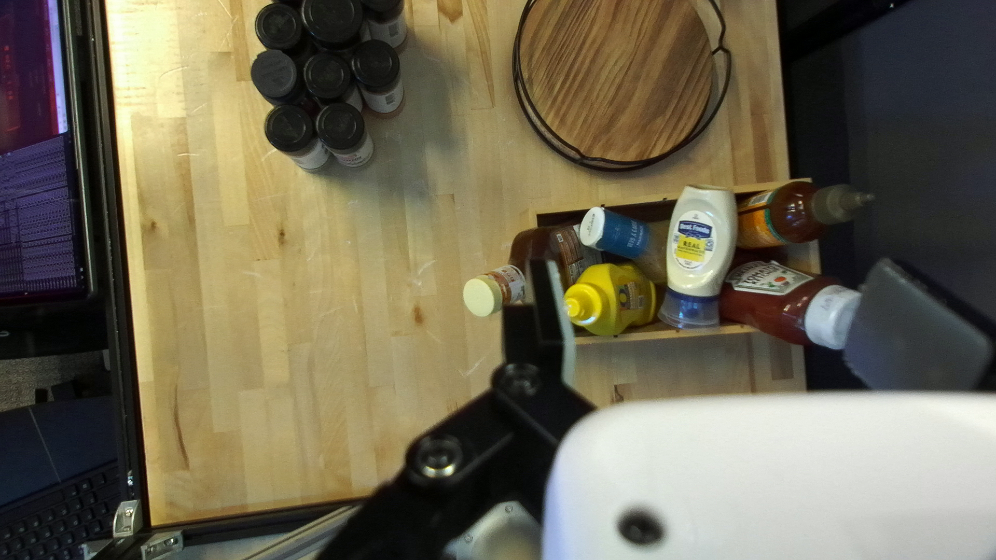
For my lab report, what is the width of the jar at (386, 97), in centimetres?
3.9 cm.
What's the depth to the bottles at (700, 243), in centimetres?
51.4 cm.
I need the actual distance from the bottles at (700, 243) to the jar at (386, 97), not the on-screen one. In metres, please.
0.337 m.
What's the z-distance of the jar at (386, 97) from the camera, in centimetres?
54.4 cm.
